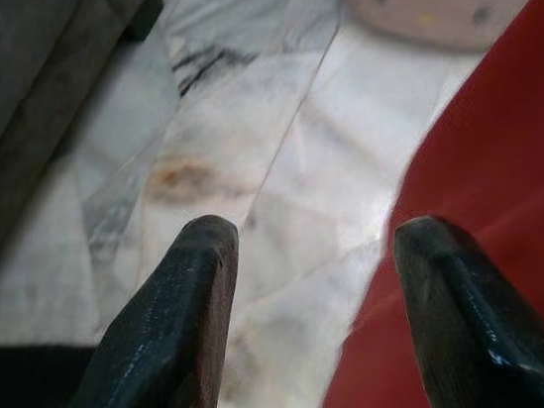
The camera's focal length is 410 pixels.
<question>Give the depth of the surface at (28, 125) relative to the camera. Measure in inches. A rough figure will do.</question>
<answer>31</answer>
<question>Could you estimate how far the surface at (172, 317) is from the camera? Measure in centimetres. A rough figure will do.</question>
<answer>6</answer>
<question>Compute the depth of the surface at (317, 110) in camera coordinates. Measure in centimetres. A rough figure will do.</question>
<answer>83</answer>
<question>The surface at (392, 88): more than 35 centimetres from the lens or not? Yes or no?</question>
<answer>Yes.</answer>
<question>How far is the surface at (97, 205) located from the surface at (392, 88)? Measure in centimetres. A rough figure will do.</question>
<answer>67</answer>
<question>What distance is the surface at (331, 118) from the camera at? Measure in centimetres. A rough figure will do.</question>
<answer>82</answer>
